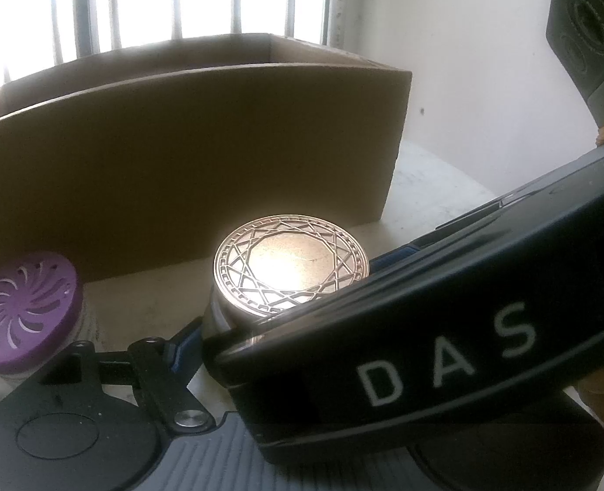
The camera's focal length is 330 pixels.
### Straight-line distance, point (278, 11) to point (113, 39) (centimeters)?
35.8cm

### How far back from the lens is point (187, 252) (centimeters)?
21.1cm

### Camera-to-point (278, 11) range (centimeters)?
58.5cm

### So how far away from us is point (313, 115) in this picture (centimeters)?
18.5cm

